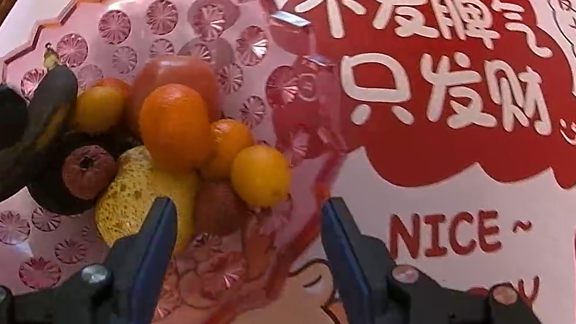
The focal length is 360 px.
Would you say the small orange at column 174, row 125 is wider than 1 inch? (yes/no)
Yes
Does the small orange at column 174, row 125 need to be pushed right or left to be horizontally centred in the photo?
Right
